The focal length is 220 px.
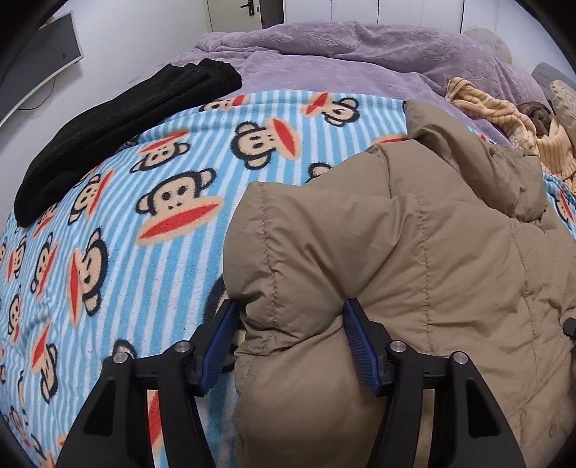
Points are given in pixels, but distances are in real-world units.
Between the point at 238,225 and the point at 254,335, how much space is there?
0.052 m

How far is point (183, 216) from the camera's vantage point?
155 mm

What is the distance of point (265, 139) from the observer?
8.32 inches

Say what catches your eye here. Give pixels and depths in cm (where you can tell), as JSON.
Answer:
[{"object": "purple quilt", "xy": [360, 54]}, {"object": "bed", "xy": [324, 58], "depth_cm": 46.6}, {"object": "blue striped monkey blanket", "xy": [125, 270], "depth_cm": 13.1}, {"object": "folded black garment", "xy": [107, 126]}, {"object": "tan puffer jacket", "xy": [414, 270], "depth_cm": 9.9}, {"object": "yellow striped garment", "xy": [504, 122]}]

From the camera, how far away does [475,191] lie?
144mm

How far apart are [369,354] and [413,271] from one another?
52mm

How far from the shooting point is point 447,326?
0.088 meters

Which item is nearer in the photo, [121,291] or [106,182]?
[121,291]

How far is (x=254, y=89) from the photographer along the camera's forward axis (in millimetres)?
317

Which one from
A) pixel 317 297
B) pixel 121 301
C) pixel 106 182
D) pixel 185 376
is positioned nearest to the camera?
pixel 185 376

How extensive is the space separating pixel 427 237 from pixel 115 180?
0.295m

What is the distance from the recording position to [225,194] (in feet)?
0.560

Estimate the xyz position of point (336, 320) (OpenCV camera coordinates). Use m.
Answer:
(0.022, 0.037, 0.103)

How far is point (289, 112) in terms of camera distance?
235 millimetres

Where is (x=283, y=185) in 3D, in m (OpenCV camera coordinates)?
(-0.003, -0.031, 0.113)

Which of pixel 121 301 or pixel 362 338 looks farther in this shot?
pixel 121 301

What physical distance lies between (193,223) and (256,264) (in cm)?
8.3

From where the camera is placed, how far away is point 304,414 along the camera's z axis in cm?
6.8
